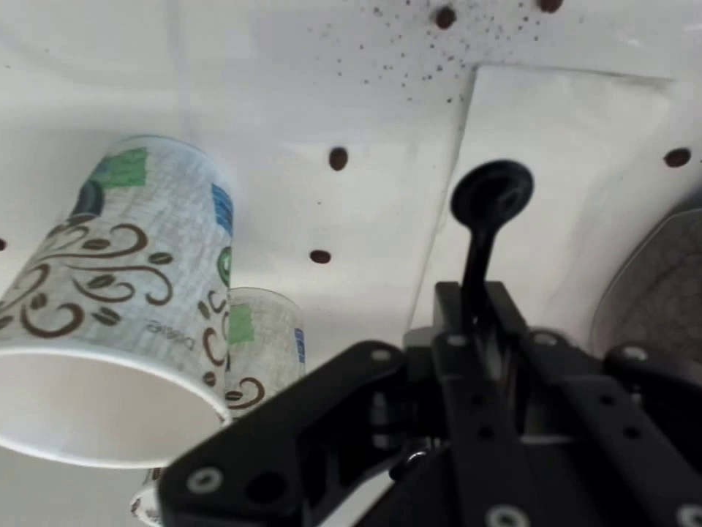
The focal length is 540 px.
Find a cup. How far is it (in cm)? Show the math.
Pixel: (81, 381)
Edge pixels: (36, 456), (231, 204)
Span in the image = sqrt((231 - 36)**2 + (456 - 204)**2) = 319 px
Real span ~ 12.0 cm
Depth = focal length * real span / span in the image = 540 * 12.0 / 319 = 20.3 cm
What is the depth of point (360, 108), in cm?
21.8
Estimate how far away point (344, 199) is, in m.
0.26
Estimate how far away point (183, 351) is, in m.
0.17
